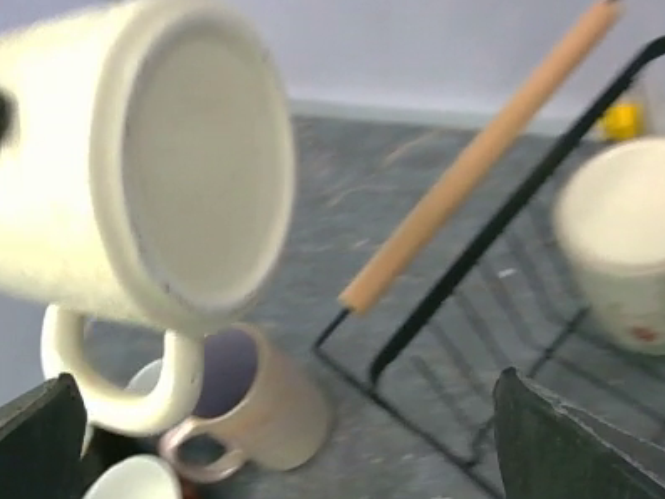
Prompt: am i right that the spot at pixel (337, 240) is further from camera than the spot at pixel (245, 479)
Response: Yes.

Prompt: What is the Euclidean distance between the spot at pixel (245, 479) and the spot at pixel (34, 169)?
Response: About 49.7 cm.

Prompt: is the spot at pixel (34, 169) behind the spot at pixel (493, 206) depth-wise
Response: No.

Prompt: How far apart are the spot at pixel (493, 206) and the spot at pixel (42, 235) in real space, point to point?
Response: About 53.6 cm.

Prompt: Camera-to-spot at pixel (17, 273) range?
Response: About 20.4 cm.

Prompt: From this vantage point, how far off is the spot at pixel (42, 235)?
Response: About 19.0 cm.

